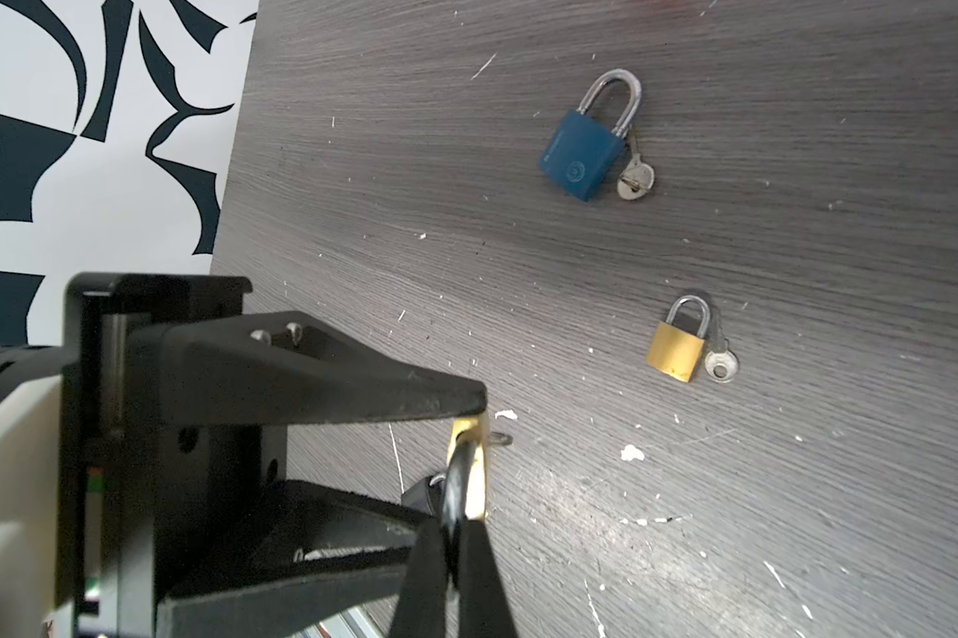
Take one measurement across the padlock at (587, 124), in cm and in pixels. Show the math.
Real span ≈ 3.6 cm
Opposite edges: (568, 112), (623, 147)
Apparent span = √((623 − 568)² + (147 − 112)²) = 65 px
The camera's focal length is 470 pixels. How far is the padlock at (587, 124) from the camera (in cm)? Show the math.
Distance from the camera = focal length × real span / apparent span = 470 × 3.6 / 65 = 26.0 cm
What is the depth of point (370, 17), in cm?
42.8
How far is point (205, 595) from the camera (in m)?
0.110
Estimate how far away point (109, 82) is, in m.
0.584
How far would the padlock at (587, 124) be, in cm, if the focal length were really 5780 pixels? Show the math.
Distance from the camera = focal length × real span / apparent span = 5780 × 3.6 / 65 = 320.1 cm
